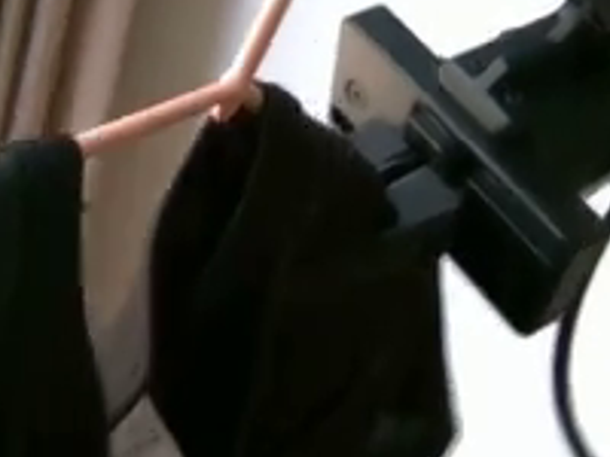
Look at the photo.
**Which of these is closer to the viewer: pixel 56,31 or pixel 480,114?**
pixel 480,114

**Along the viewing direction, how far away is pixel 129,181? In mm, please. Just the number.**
1394

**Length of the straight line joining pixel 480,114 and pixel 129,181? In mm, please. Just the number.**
1094

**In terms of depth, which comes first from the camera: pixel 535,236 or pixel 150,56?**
pixel 535,236

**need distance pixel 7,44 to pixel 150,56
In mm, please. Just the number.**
259

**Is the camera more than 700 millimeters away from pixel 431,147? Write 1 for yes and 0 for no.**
0

